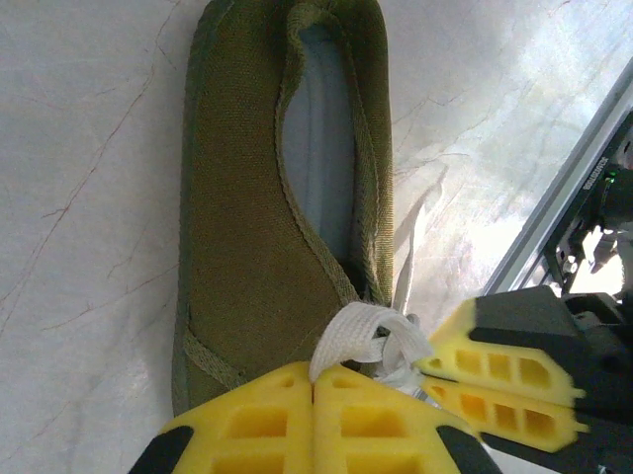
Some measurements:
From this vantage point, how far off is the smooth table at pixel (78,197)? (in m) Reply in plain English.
Looking through the camera, the smooth table at pixel (78,197) is about 0.14 m away.
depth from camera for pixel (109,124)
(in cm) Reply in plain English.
Pixel (109,124) lies at roughly 14 cm from the camera.
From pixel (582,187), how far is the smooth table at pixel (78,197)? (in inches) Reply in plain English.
The distance of pixel (582,187) from the smooth table at pixel (78,197) is about 17 in.
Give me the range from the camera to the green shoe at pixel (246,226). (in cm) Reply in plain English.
Measured from the camera, the green shoe at pixel (246,226) is 14 cm away.
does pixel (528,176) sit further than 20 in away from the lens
No
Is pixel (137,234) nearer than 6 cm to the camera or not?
No
